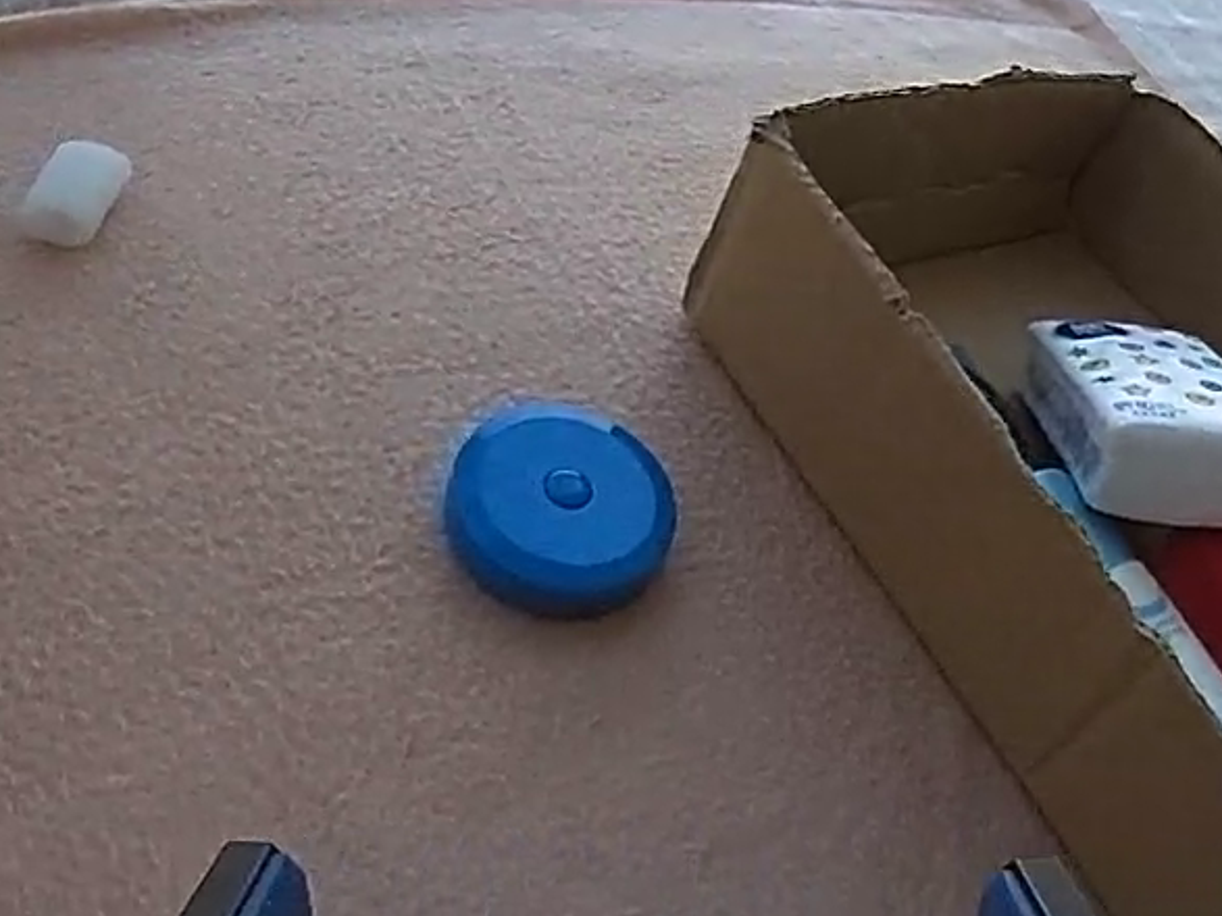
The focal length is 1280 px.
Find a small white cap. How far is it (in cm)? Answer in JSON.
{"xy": [65, 211], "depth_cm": 28.4}
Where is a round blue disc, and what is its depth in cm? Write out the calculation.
Position in the image: (561, 511)
Endpoints: (448, 482), (673, 538)
Span in pixels = sqrt((673 - 448)^2 + (538 - 482)^2) = 232 px
Actual span: about 4.9 cm
Distance = focal length * actual span / span in pixels = 1280 * 4.9 / 232 = 27.0 cm
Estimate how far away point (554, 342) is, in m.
0.317
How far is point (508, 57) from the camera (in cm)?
38.2
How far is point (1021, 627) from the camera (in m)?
0.260
